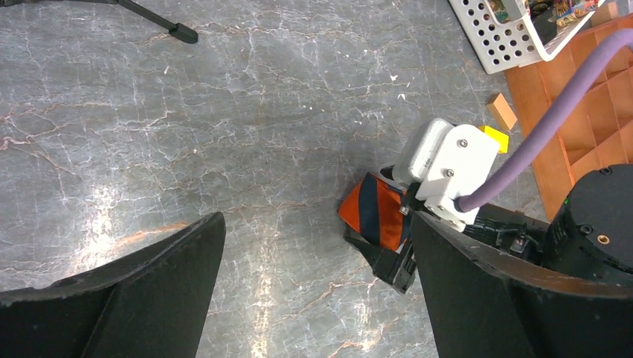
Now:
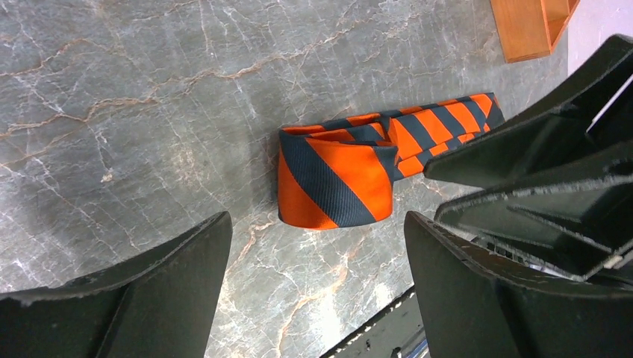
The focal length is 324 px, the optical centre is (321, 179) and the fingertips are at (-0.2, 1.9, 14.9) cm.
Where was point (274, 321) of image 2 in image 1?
[327, 348]
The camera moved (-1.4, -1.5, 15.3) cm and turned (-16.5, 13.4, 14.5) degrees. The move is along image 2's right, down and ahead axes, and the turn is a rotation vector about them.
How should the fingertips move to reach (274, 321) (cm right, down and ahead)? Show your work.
Same point in image 1: (327, 348)
Lens distortion: small
Corrected for the turn = (327, 348) rotated by (16.5, -13.4, -14.5) degrees = (281, 247)
Parallax in y = 247 - 321 = -74 px
Pixels from centre = 247 - 179 = 68 px
Depth = (focal length * move down - pixels from centre * move ahead) / parallax = (324 * (-1.5) - 68 * 15.3) / (-74) = (-486 - 1040.4) / (-74) = -1526.4 / (-74) = 20.6 cm
Right of the camera = (x - centre x) * depth / focal length = (274 - 321) * 20.6 / 324 = -3.0 cm
Down from the camera = (y - centre y) * depth / focal length = (321 - 179) * 20.6 / 324 = 9.0 cm
From the fingertips = (right, down, depth) - fingertips = (-3.0, 9.0, 20.6) - (-0.2, 1.9, 14.9) = (-2.8, 7.1, 5.7) cm
Between the fingers? no
